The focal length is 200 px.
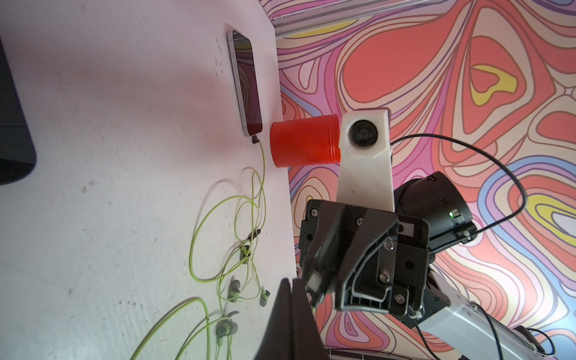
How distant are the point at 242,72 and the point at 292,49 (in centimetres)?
34.7

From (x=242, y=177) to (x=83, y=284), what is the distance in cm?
21.5

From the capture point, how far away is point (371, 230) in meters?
0.14

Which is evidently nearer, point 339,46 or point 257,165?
point 257,165

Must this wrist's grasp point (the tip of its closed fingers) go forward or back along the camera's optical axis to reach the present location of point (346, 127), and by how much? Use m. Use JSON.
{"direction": "forward", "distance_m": 0.070}

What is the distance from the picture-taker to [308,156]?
1.465ft

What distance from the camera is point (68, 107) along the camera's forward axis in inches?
4.62

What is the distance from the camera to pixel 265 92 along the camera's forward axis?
43.7 centimetres

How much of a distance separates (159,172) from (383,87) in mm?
579

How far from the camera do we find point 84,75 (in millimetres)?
126

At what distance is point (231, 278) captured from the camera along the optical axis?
0.905 feet

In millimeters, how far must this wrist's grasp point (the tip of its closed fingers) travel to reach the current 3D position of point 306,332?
33

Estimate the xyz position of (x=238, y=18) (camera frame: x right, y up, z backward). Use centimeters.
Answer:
(-8.5, 25.1, -33.9)

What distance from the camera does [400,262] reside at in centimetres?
16.6

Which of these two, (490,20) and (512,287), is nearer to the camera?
(490,20)

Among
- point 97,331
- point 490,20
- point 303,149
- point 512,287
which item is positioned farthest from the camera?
point 512,287

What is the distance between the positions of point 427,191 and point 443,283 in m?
0.16

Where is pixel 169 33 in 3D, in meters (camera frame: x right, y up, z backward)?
(-0.115, 0.130, -0.193)

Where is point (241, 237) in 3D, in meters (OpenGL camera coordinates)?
(-0.073, -0.086, -0.306)

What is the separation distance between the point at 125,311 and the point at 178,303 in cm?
5.1

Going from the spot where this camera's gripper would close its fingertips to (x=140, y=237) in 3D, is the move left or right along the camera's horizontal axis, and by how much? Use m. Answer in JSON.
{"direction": "left", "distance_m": 0.115}

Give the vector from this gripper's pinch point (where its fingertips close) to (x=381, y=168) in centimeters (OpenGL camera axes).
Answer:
(7.8, 5.7, -7.4)

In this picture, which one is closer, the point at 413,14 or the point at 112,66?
the point at 112,66

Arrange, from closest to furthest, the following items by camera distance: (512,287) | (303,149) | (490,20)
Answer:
(303,149) → (490,20) → (512,287)

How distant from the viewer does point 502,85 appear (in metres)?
0.49

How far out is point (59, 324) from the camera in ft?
0.36

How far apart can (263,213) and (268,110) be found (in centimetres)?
21.3
